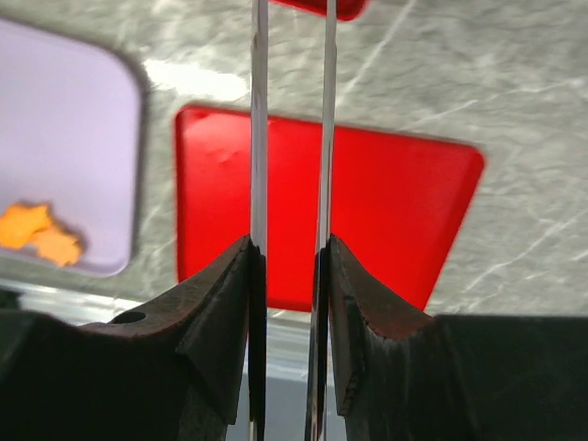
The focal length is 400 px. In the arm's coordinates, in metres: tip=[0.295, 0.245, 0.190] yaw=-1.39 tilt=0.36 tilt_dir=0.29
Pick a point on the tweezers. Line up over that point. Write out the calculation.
Tweezers: pixel (257, 352)
Going straight down, the gripper lands at: (308, 105)
Error right in the picture ≈ -0.008 m
Error up in the picture ≈ -0.016 m
Picture right, in the arm's axes = (cos(yaw), sin(yaw)) = (cos(-1.39), sin(-1.39)) = (0.180, -0.984)
Picture up, in the arm's axes = (-sin(yaw), cos(yaw)) = (0.984, 0.180)
Move = error right × picture right + error up × picture up = -0.008 × (0.180, -0.984) + (-0.016) × (0.984, 0.180) = (-0.017, 0.005) m
Goal = tip + move = (0.295, 0.245) + (-0.017, 0.005) = (0.278, 0.250) m
Length of the move = √((-0.017)² + 0.005²) = 0.018 m
Already lined up (within 0.02 m)? 0.018 < 0.02, so yes
